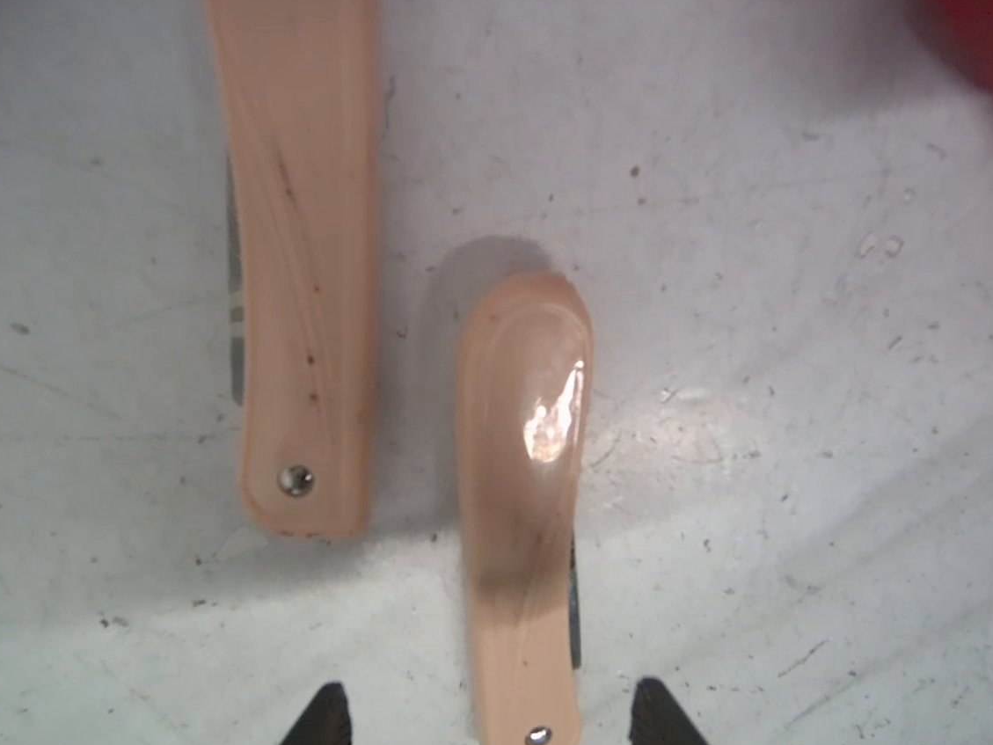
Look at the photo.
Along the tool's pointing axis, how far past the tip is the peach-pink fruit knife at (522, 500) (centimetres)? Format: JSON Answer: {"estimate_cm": 1.8}
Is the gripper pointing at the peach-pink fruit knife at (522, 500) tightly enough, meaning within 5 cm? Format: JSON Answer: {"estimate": true}
